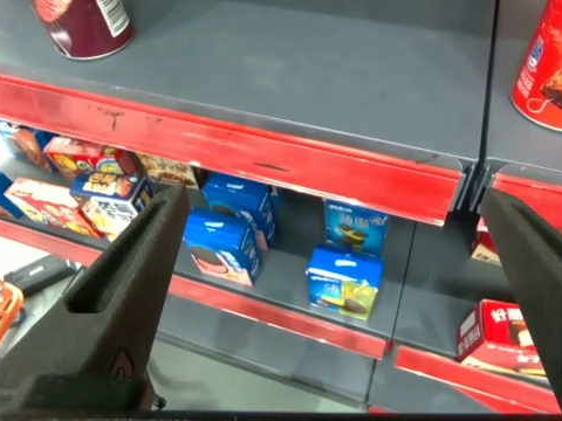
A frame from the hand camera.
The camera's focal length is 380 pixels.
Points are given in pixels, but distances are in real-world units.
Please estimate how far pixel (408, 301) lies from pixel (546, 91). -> 42.6 cm
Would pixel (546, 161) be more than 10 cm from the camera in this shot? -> Yes
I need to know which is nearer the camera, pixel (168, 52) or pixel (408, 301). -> Pixel (168, 52)
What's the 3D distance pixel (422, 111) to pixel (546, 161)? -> 8.2 cm
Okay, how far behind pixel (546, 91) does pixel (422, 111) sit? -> 3.6 cm
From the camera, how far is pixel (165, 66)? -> 31.3 cm
